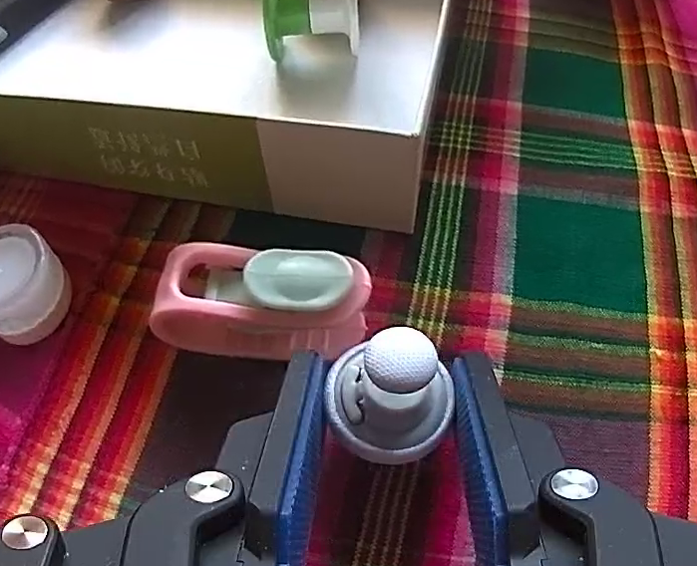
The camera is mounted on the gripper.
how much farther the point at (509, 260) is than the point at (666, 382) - 2 centimetres
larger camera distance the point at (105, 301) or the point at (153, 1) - The point at (153, 1)
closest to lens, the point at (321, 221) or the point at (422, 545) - The point at (422, 545)
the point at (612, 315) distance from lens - 14 centimetres
